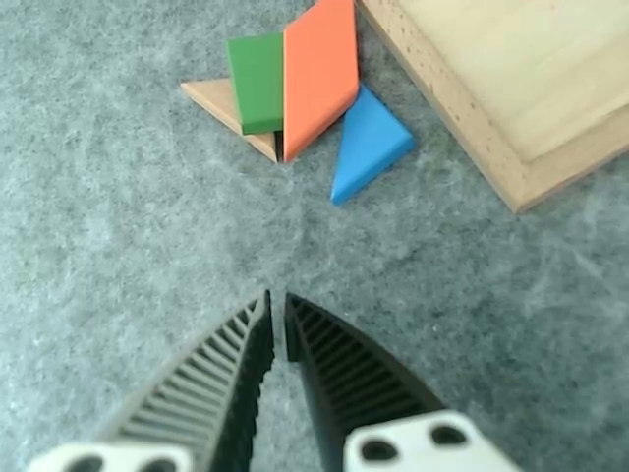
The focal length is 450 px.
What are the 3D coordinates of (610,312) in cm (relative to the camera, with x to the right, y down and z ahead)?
(8.6, 2.3, 12.6)

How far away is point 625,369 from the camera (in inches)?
4.87

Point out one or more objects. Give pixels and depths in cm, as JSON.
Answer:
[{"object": "blue triangle", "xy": [368, 144], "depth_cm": 14.2}]

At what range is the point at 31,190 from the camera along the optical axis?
0.168 metres

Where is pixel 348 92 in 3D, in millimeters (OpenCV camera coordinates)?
(14, -44, 144)

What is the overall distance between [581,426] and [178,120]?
6.30 inches

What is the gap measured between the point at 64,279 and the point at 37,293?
0.037 feet

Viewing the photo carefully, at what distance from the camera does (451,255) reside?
13.6cm

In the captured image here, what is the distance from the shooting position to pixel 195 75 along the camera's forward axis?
0.552 feet

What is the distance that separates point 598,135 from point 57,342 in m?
0.183

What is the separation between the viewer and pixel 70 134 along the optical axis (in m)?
0.175

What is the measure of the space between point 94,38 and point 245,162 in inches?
3.71

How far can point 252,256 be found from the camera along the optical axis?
5.73 inches

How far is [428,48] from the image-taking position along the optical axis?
5.72 inches

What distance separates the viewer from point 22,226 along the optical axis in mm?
167
